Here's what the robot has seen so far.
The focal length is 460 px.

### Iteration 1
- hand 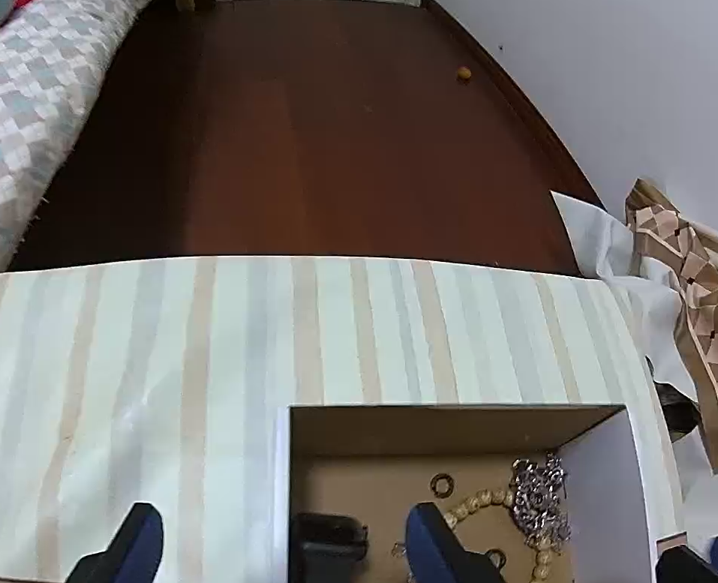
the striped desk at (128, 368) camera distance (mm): 244
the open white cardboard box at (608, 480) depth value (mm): 206
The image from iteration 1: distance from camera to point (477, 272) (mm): 331

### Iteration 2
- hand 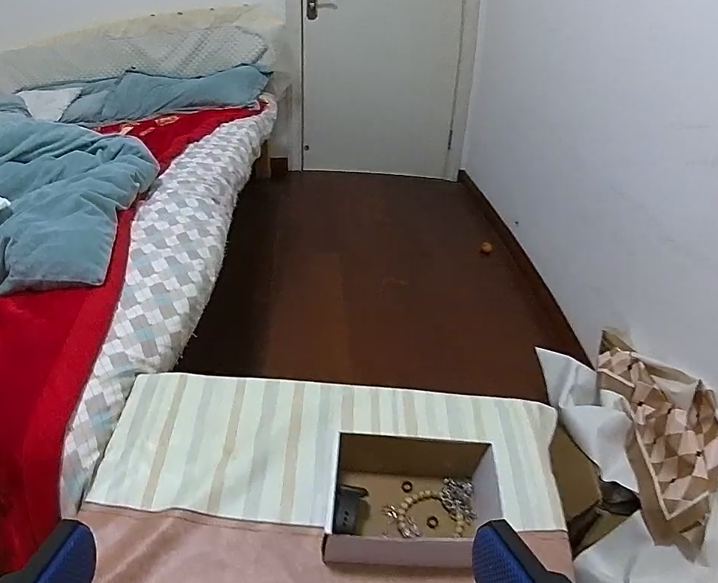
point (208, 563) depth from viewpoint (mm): 385
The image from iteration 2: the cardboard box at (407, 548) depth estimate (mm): 381
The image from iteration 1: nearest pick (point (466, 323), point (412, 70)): point (466, 323)

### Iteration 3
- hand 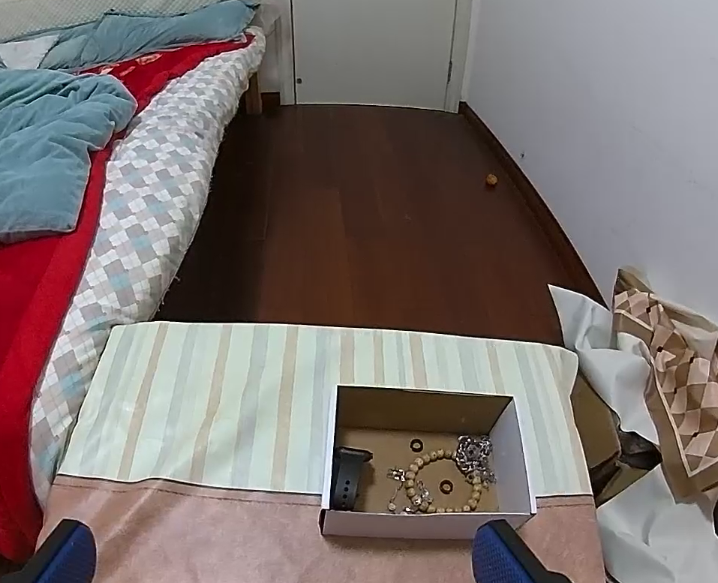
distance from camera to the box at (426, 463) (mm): 428
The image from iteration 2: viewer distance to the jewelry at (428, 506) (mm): 474
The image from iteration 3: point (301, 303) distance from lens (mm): 1209
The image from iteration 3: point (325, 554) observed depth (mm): 355
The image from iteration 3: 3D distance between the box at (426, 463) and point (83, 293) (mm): 469
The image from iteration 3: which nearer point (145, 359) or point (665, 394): point (145, 359)
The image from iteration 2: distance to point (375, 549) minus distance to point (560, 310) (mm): -1134
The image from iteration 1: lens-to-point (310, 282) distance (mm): 300
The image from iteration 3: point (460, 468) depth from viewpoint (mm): 429
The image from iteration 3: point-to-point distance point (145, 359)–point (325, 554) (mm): 305
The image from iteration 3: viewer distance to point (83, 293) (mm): 524
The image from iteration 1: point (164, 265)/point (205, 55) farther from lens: point (205, 55)
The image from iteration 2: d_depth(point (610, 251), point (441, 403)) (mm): 608
